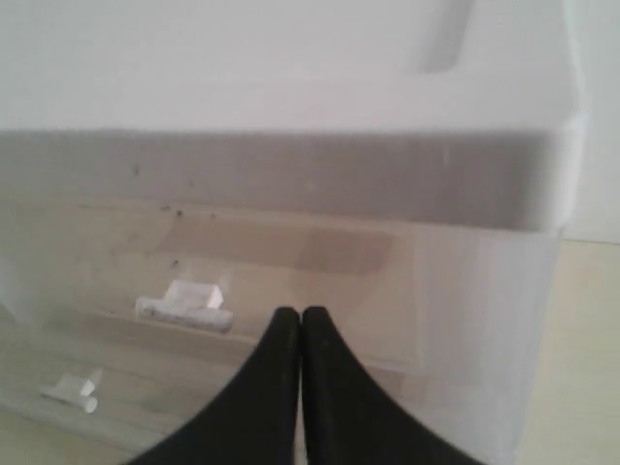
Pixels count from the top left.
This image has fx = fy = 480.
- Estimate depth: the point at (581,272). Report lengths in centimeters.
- 33.8cm
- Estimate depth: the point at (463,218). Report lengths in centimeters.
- 7.6cm
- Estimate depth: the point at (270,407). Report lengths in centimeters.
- 7.4cm
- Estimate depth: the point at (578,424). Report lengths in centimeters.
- 25.8cm
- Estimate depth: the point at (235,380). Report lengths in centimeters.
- 8.1cm
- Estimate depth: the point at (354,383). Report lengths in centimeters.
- 8.2cm
